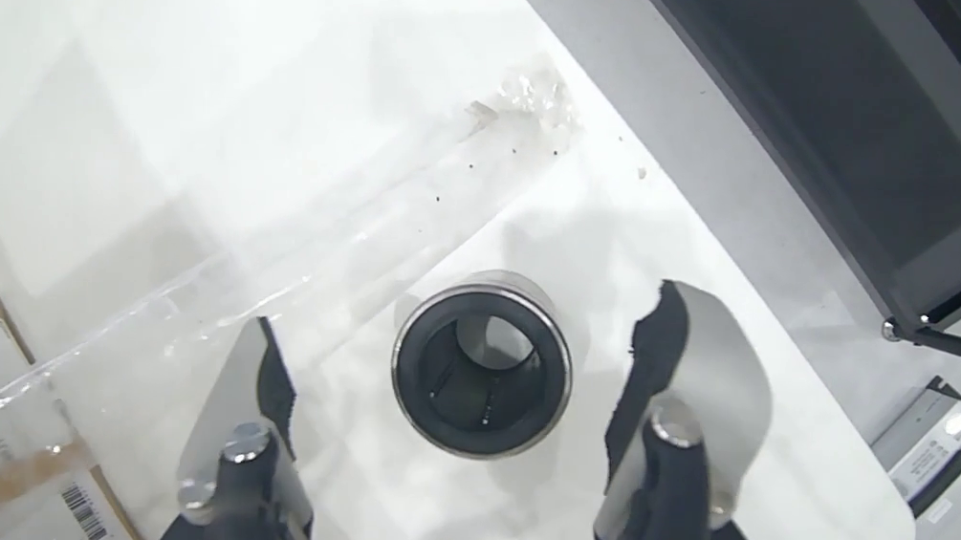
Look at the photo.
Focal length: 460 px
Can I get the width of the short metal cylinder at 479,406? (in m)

The short metal cylinder at 479,406: about 0.051 m.

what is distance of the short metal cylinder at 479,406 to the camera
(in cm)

Looks like 14.8 cm.

